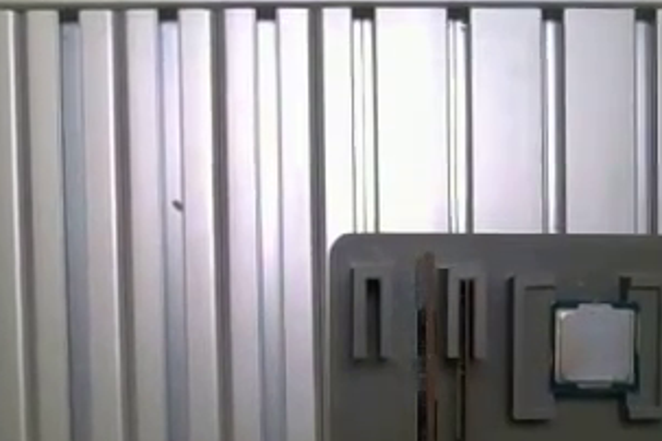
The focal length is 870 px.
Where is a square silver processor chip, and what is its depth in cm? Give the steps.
Position in the image: (595, 332)
Endpoints: (593, 390), (596, 305)
Apparent span = √((596 − 593)² + (390 − 305)²) = 85 px
Actual span ≈ 3.4 cm
Distance from the camera = focal length × actual span ÷ apparent span = 870 × 3.4 ÷ 85 = 34.8 cm
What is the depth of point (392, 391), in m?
0.351
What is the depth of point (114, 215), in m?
0.350
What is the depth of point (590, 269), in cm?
35.0
